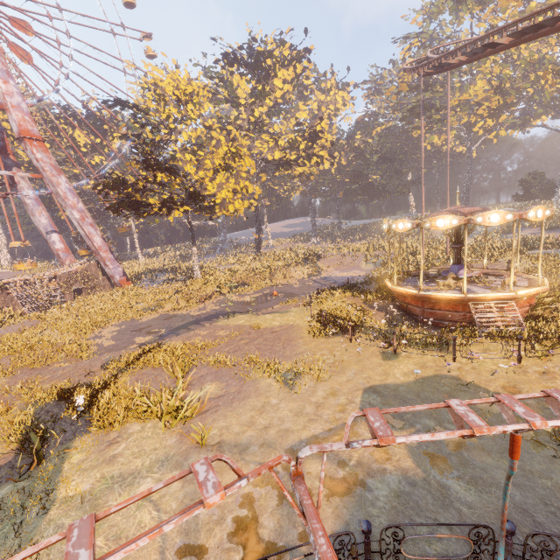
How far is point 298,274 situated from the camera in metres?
32.8

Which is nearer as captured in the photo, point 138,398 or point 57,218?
point 138,398

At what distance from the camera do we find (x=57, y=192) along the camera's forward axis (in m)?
26.5

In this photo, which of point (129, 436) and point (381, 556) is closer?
point (381, 556)

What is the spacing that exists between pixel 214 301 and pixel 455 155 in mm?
58857

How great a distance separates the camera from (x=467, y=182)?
48.9 metres

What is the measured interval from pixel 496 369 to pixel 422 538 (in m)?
6.77

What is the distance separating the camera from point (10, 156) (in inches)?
1104

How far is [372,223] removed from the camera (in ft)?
238

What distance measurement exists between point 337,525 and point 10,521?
252 inches

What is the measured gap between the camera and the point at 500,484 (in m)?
5.54

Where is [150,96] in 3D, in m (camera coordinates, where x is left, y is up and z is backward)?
(10.24, 14.55, -22.22)

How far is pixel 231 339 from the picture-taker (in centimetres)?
1434

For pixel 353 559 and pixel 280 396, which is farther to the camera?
pixel 280 396

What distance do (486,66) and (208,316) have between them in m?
49.2

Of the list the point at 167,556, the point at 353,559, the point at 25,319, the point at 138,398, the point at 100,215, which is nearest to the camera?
the point at 353,559

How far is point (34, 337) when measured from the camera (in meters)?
17.8

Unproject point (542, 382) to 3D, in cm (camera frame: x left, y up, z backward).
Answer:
(-796, -312, -851)

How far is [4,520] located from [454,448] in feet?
31.9

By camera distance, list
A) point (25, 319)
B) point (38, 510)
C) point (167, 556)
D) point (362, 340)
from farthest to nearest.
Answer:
point (25, 319) > point (362, 340) > point (38, 510) > point (167, 556)

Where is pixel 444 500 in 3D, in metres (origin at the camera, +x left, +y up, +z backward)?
(-3.15, -4.22, -5.34)

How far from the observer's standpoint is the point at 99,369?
12.3 metres

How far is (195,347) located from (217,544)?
908 cm
